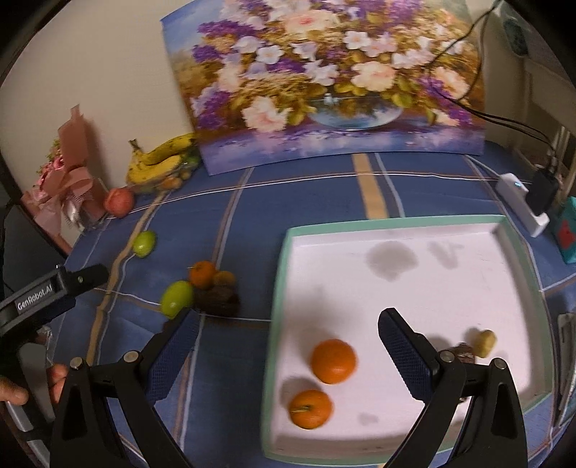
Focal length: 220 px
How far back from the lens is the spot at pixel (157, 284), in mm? It's roughly 279 mm from the lens.
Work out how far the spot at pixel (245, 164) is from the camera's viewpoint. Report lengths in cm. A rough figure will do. About 41 cm from the camera.
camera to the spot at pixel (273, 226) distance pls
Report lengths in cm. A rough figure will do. Approximately 29 cm.
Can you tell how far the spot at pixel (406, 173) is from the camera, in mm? Approximately 298 mm.
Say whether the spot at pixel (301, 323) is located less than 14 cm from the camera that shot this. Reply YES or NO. NO
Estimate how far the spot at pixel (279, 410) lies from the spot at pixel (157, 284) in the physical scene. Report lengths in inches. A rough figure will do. My estimate is 9 in.
